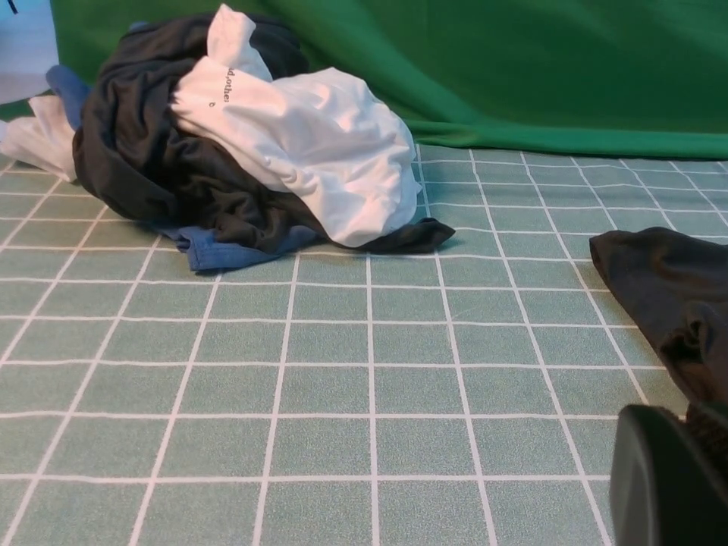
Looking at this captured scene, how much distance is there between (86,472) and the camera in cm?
30.4

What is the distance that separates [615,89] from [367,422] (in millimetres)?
448

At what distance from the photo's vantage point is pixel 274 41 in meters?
0.557

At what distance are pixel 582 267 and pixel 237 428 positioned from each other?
260mm

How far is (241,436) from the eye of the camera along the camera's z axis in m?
0.322

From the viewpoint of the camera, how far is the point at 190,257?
441mm

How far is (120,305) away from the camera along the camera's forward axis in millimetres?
410

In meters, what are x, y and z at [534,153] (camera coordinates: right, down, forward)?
(0.159, -0.112, 0.631)

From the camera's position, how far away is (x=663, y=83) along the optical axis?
2.038 ft

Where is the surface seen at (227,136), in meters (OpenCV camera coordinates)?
(-0.088, -0.089, 0.453)

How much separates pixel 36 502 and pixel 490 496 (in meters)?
0.188

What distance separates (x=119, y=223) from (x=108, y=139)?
2.79 inches

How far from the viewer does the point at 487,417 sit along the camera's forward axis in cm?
33.5

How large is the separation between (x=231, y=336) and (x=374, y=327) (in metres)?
0.080

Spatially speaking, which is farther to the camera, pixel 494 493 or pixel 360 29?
pixel 360 29

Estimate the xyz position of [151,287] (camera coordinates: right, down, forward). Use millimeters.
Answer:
(-128, 9, 427)

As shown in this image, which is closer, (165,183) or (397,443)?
(397,443)

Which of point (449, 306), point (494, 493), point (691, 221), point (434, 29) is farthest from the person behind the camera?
point (434, 29)

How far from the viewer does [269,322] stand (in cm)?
39.9

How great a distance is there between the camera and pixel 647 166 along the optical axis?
612 mm

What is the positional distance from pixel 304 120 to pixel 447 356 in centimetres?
19.6

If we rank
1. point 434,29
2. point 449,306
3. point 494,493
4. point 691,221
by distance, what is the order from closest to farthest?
1. point 494,493
2. point 449,306
3. point 691,221
4. point 434,29

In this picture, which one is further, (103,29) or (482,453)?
(103,29)
